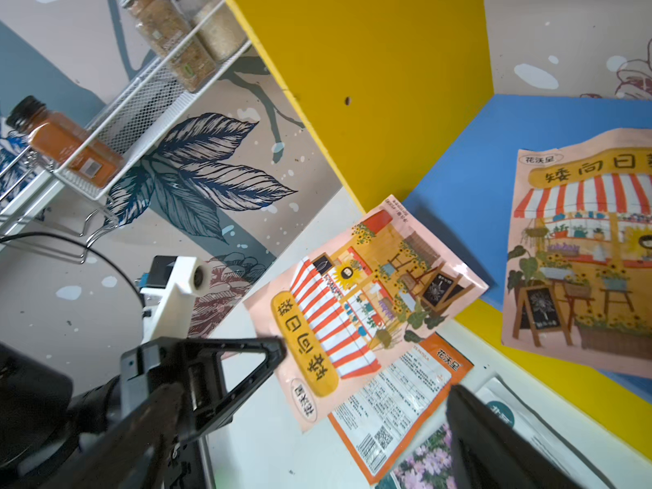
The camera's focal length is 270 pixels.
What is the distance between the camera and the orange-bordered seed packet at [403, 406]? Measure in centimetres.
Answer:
33.1 cm.
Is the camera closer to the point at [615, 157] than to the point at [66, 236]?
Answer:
Yes.
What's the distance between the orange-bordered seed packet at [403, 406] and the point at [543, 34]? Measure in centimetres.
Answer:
50.0 cm.
